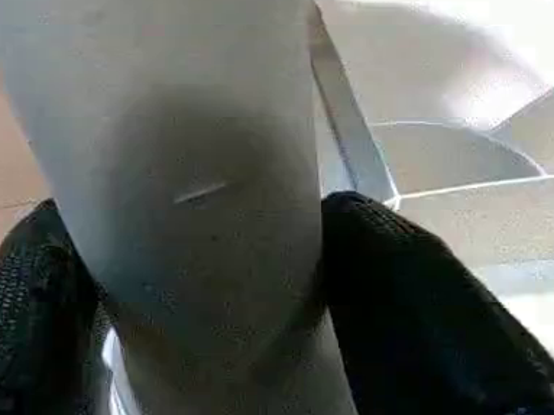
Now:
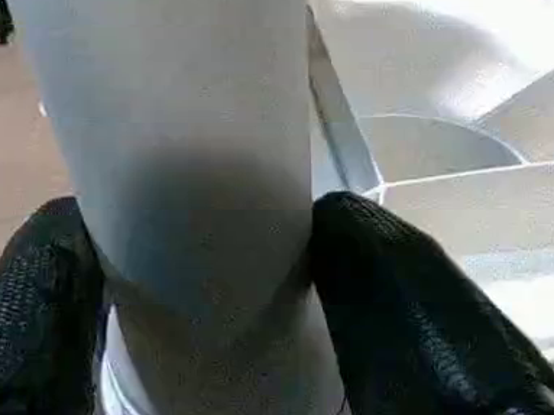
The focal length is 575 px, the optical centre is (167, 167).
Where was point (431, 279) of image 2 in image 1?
on the gripper
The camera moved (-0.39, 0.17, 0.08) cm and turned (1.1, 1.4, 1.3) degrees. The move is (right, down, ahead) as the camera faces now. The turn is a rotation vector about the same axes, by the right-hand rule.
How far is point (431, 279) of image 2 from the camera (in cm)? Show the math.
Match in image 1: it moves with the camera, so can't triangulate
Estimated depth ≈ 7.6 cm
